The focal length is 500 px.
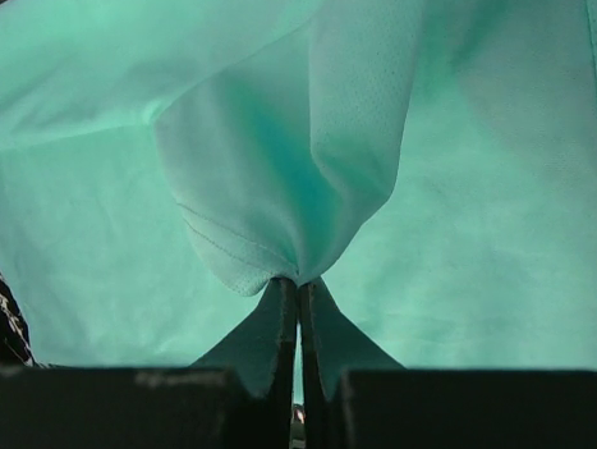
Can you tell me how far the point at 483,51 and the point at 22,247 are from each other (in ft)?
1.52

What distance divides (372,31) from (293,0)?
87 mm

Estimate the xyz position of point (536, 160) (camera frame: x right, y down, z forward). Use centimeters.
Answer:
(10.9, -2.9, 22.6)

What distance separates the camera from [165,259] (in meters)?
0.39

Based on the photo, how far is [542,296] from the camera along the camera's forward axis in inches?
9.94

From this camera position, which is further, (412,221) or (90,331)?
(90,331)

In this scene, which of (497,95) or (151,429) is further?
(497,95)

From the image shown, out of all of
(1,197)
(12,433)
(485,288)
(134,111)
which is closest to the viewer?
(12,433)

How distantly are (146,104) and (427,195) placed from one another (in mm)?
188

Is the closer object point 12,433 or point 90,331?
point 12,433

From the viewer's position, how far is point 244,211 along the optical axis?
164 millimetres

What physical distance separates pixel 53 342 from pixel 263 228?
49.4 cm

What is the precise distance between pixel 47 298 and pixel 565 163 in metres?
0.49

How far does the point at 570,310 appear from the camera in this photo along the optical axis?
24.8 cm

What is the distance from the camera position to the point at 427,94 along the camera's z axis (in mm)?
237

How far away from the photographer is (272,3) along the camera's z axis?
254mm

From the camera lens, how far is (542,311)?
25.6 cm

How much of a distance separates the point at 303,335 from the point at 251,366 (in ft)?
0.07

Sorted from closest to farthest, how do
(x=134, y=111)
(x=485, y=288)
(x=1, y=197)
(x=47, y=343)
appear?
1. (x=485, y=288)
2. (x=134, y=111)
3. (x=1, y=197)
4. (x=47, y=343)

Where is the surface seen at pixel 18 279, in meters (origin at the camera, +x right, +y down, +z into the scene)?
(-0.296, 0.058, 0.531)

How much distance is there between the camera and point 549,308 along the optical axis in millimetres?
254

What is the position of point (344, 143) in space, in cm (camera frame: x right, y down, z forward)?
(1.6, -2.8, 17.4)

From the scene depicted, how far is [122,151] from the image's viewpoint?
362 millimetres
